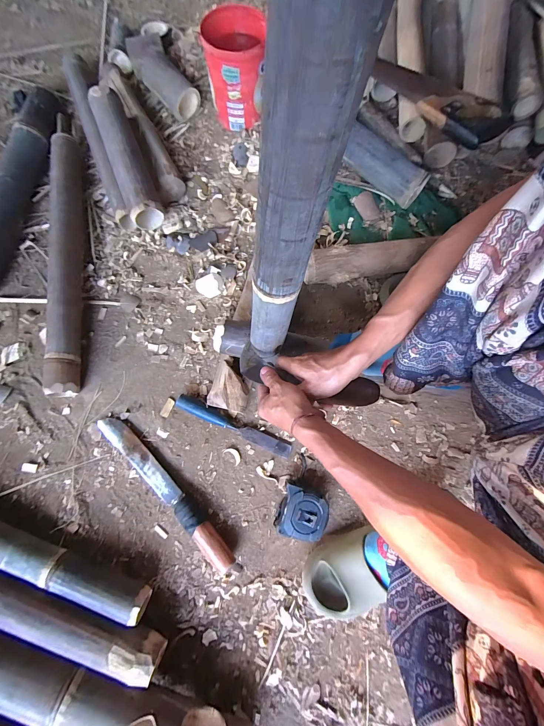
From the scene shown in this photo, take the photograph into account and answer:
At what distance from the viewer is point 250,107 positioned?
0.655m

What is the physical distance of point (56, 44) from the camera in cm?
74.4

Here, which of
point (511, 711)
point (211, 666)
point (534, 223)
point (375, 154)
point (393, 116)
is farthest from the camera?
point (393, 116)

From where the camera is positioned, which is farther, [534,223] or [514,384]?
[514,384]

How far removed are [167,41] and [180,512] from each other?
3.570ft

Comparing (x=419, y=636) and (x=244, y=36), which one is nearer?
(x=419, y=636)

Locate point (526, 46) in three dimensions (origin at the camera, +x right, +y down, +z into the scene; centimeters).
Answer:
(58.2, -72.2, 65.4)

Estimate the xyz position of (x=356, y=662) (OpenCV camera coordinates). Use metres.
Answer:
(0.137, 0.482, 0.462)

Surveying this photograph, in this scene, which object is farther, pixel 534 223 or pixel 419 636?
pixel 419 636

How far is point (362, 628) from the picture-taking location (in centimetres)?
47.1

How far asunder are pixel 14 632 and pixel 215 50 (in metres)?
1.033

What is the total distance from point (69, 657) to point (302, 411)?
491 mm

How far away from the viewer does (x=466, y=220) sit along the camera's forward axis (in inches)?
12.38

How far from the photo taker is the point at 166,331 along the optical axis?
595 millimetres

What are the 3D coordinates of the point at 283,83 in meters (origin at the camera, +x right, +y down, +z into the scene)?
(0.006, -0.138, 0.142)

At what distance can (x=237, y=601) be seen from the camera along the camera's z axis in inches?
18.99

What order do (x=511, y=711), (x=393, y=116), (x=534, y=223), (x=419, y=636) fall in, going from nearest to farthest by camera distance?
(x=534, y=223) < (x=511, y=711) < (x=419, y=636) < (x=393, y=116)

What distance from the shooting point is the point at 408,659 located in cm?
32.3

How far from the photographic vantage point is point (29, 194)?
0.665m

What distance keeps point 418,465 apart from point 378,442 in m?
0.082

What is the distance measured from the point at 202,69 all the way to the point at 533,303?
0.926 metres

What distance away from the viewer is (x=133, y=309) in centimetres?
60.9

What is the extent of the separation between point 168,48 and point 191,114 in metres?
0.198
